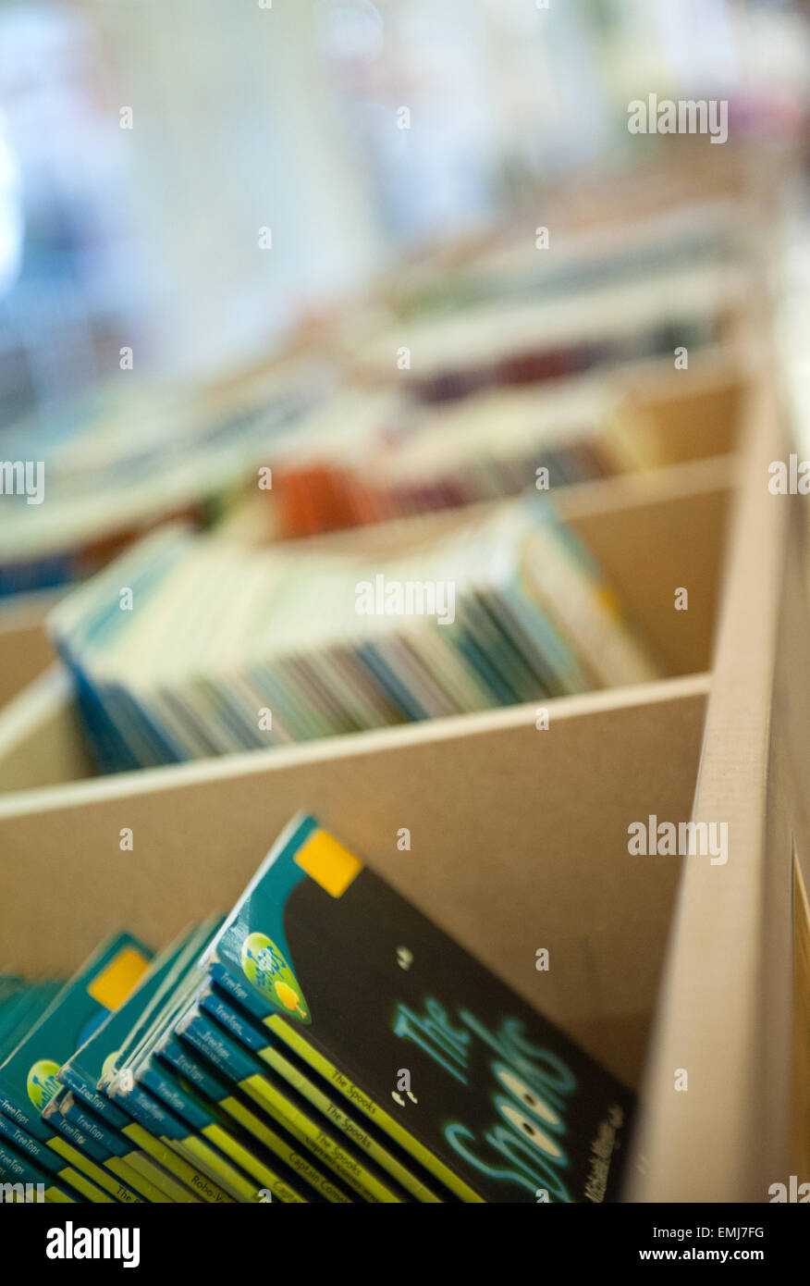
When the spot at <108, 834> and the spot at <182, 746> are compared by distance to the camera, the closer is the spot at <108, 834>.
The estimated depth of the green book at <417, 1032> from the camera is 24.8 in.
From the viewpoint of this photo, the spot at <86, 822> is 28.4 in away.
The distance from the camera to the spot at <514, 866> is 28.0 in.
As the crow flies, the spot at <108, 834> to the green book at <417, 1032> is 6.6 in.
